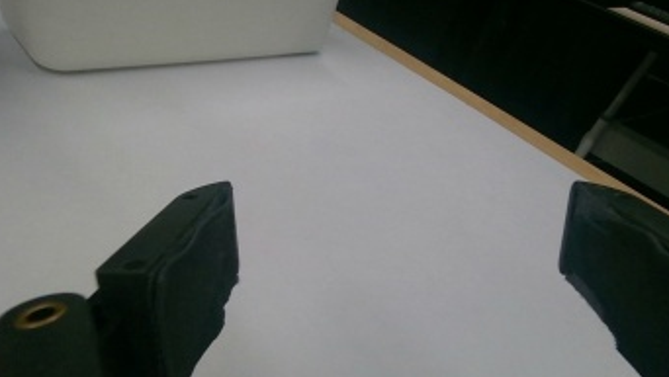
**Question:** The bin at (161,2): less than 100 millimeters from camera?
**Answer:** no

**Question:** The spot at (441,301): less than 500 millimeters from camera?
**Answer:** yes

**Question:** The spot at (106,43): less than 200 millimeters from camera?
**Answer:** no

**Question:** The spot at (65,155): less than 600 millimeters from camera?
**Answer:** yes

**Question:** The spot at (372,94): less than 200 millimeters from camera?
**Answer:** no

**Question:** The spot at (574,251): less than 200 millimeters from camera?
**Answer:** yes

